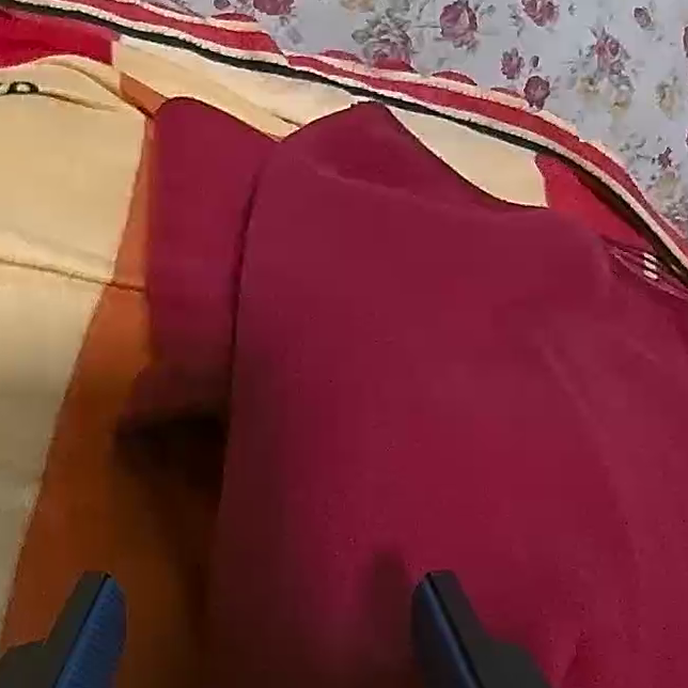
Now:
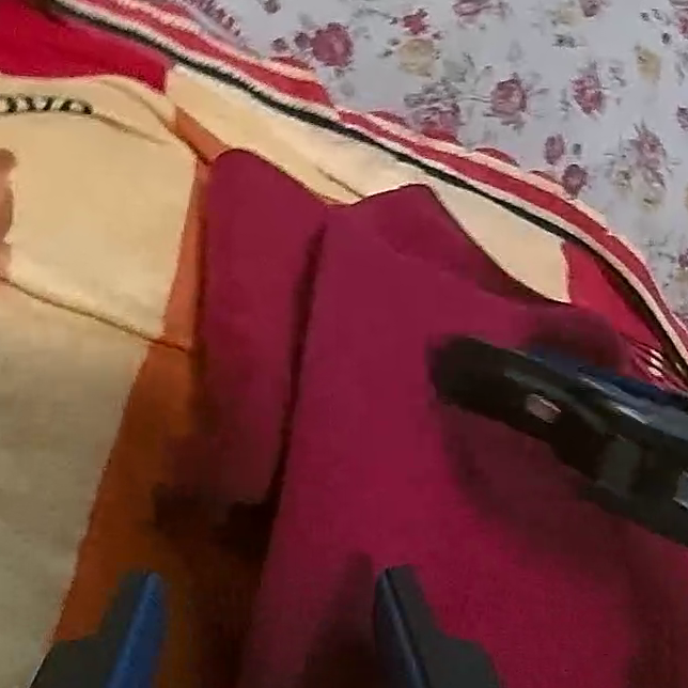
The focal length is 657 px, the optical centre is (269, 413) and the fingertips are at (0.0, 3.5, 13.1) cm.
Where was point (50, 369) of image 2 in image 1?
[5, 321]
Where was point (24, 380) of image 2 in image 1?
out of view
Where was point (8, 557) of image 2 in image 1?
out of view
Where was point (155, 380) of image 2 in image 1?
[108, 320]
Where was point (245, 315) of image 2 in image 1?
[189, 249]
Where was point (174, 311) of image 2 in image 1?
[126, 255]
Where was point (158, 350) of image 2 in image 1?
[110, 293]
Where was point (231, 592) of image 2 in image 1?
[199, 532]
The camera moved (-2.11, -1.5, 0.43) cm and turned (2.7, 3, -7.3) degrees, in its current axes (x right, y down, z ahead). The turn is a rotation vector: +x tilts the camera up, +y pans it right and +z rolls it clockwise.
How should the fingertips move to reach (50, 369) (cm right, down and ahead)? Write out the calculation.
Same point in image 1: (5, 321)
Lens distortion: too large to triangulate
Depth by eye ≈ 15.9 cm
Right of the camera ≈ -5.5 cm
Down from the camera ≈ -1.1 cm
Offset = (right, down, depth) − fingertips = (-5.5, -1.1, 15.9) − (0.0, 3.5, 13.1) = (-5.5, -4.6, 2.8) cm
If I closed now, would that point be between the fingertips? no
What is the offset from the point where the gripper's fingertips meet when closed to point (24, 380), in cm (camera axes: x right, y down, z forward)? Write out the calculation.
Same point in image 1: out of view, so can't triangulate
Depth by eye ≈ 15.3 cm
Right of the camera ≈ -6.0 cm
Down from the camera ≈ -0.8 cm
Offset = (right, down, depth) − fingertips = (-6.0, -0.8, 15.3) − (0.0, 3.5, 13.1) = (-6.0, -4.3, 2.2) cm
If I closed now, would that point be between the fingertips? no
